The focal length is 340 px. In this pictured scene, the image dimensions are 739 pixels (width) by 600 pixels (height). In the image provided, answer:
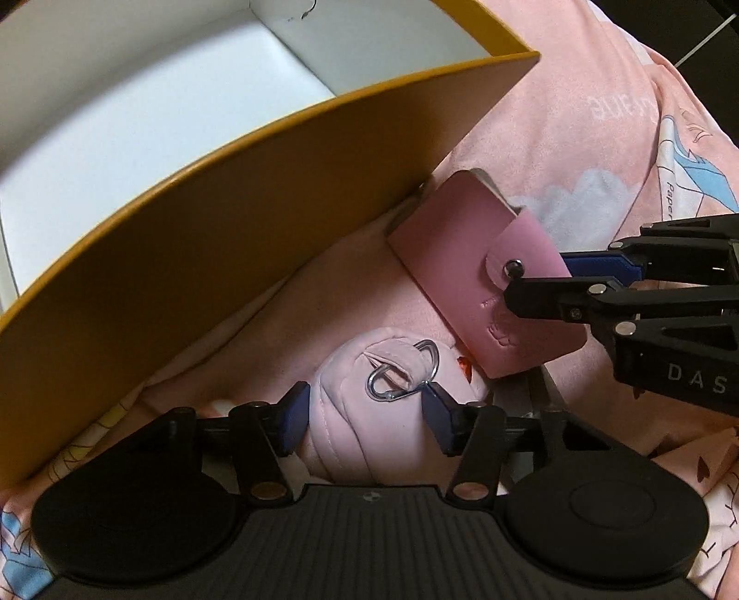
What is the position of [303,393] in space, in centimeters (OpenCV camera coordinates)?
(-2.6, 3.2, 12.9)

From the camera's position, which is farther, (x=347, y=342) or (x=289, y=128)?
(x=347, y=342)

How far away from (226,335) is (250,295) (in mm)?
24

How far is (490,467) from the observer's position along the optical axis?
6.8 cm

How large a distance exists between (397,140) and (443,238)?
0.221ft

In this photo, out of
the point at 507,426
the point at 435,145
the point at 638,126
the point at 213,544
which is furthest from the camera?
the point at 638,126

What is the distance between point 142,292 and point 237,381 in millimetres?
89

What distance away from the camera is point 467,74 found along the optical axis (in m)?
0.077

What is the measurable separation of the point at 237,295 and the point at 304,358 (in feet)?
0.141

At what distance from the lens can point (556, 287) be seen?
12.1cm

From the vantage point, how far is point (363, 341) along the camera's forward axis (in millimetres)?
151

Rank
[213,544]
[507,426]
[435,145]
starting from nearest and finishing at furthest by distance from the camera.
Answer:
[213,544], [507,426], [435,145]

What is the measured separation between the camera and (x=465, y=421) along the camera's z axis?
0.332 ft

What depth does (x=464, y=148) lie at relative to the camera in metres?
0.161

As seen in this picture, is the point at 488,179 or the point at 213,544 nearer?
the point at 213,544

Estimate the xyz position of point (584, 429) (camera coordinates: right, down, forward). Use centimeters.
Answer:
(5.7, 3.2, 7.4)

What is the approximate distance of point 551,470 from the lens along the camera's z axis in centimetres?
6.1

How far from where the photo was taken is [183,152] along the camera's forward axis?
0.154 m

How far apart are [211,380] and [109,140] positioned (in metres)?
0.155

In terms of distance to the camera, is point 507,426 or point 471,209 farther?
point 471,209

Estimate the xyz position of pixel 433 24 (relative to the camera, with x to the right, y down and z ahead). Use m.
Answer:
(0.026, -0.121, 0.108)

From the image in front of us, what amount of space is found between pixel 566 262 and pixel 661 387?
8.2cm

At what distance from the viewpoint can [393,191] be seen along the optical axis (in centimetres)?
15.2
